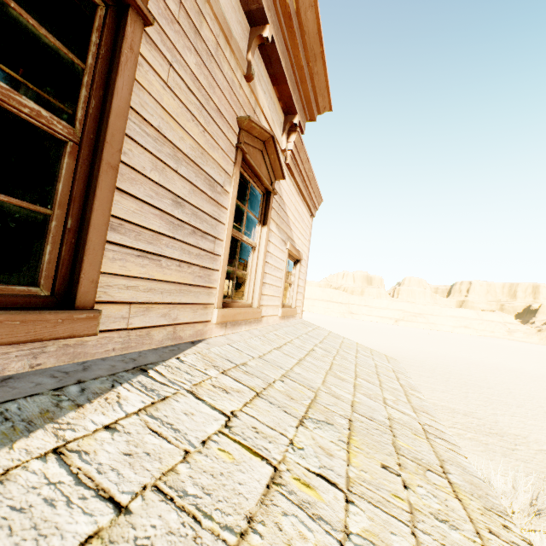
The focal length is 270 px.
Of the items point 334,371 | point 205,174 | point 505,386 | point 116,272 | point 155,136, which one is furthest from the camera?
point 505,386

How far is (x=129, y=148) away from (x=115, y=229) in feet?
1.61

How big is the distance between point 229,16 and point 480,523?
4.07 m

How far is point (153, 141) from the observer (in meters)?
1.77

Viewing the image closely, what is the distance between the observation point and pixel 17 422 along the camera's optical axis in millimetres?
932

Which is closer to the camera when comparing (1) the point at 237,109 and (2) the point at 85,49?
(2) the point at 85,49

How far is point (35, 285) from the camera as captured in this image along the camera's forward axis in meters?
1.32

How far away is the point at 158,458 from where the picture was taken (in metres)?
1.01

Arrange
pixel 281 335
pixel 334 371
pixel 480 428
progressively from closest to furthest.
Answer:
pixel 334 371 → pixel 281 335 → pixel 480 428

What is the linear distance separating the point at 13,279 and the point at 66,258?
290 mm

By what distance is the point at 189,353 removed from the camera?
6.88 ft

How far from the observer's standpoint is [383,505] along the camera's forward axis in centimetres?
123

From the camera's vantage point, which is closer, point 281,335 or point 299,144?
point 281,335

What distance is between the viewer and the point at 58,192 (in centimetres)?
136

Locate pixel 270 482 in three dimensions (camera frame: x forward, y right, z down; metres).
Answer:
(1.11, -0.01, 0.85)

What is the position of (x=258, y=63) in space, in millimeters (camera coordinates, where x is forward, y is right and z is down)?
(3191, -165, -2448)

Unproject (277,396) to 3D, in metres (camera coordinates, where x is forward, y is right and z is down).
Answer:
(1.95, 0.03, 0.88)

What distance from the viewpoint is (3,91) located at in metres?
1.10

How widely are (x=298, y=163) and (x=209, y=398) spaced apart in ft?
14.0

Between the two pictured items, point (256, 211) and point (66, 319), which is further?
point (256, 211)

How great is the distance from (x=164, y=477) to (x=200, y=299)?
1605mm

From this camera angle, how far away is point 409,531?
3.75 ft

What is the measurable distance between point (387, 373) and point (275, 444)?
344 cm
